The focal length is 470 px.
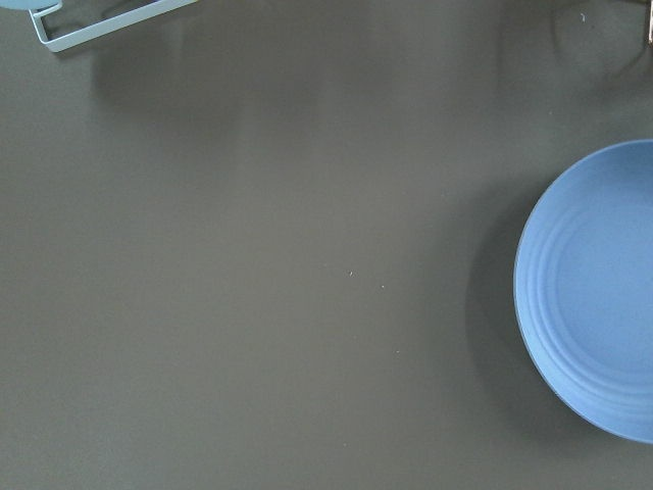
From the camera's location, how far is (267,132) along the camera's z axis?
37.7 cm

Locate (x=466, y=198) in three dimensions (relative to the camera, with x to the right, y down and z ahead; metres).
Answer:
(0.112, -0.039, 0.379)

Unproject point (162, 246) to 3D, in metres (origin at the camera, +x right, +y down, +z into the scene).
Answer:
(-0.128, -0.001, 0.369)

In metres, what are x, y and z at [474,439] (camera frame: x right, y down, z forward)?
(0.115, 0.149, 0.368)

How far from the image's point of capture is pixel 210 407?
362 mm

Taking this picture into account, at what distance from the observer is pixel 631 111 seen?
0.389m

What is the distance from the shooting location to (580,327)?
14.67 inches

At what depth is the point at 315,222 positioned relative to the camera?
37.4 cm

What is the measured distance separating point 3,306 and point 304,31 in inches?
12.55

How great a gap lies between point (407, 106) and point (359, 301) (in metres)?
0.161

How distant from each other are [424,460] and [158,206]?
0.935ft

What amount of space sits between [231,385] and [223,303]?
0.063 meters

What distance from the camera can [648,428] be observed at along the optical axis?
35.3cm

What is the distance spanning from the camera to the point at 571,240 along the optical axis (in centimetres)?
37.8

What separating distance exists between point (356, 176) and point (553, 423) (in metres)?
0.248

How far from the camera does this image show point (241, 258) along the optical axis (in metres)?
0.370

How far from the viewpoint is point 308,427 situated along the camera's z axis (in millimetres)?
363

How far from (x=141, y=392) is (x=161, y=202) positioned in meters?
0.146
